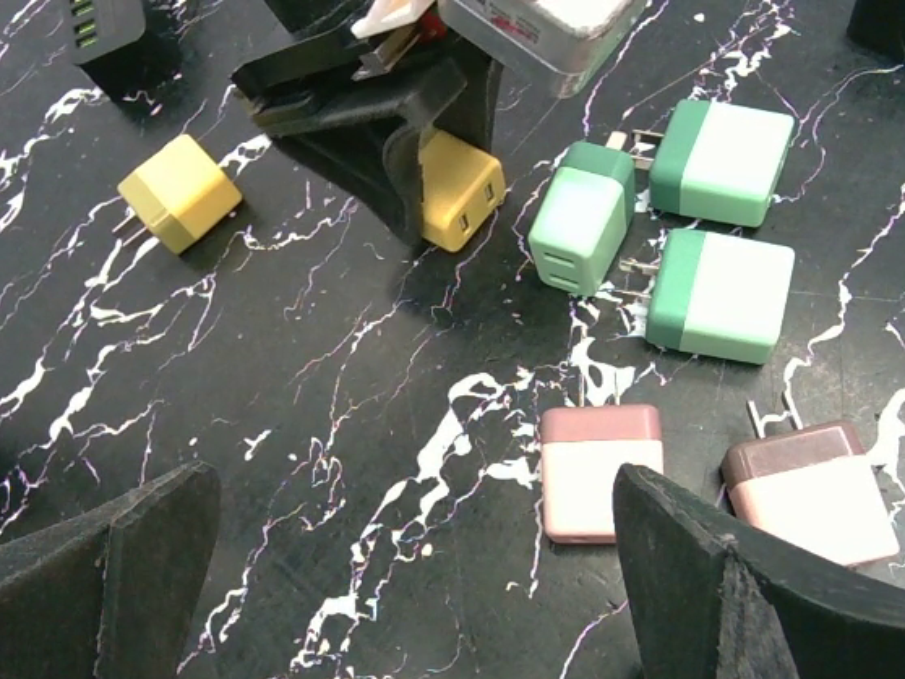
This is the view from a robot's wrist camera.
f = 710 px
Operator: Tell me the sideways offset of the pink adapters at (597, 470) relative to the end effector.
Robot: 5.9 cm to the right
